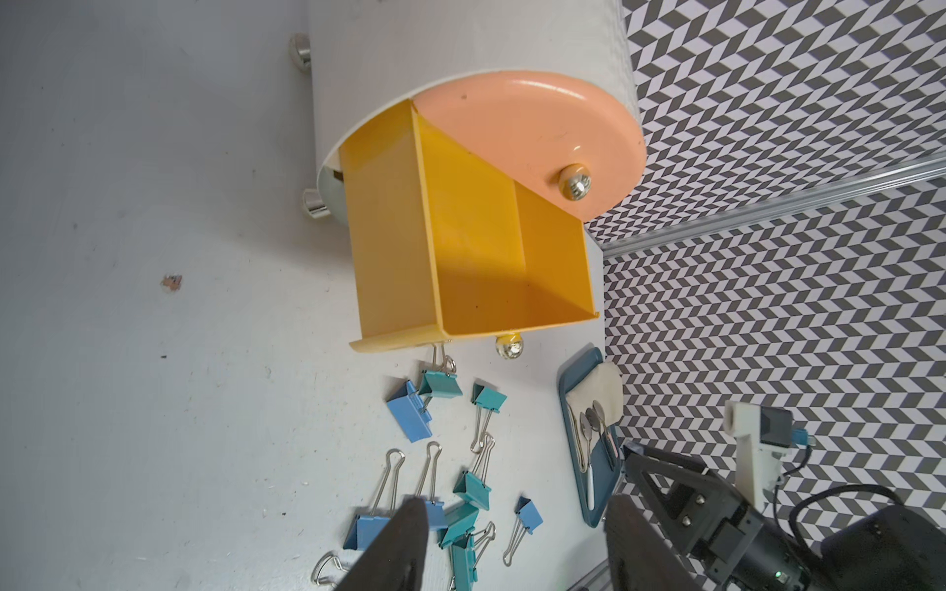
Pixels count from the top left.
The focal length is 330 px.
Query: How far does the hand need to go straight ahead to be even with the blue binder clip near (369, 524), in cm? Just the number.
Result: 12.0
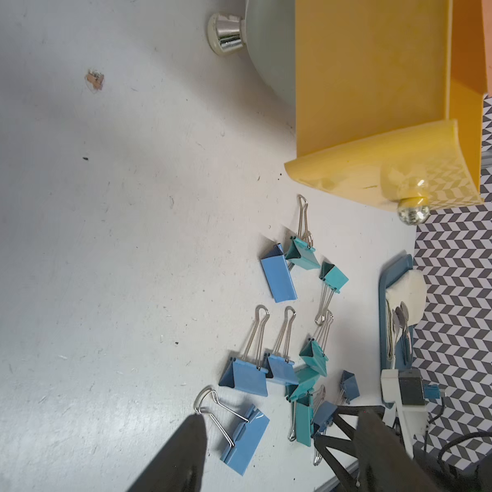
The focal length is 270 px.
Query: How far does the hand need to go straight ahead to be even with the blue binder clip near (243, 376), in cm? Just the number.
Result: 12.2
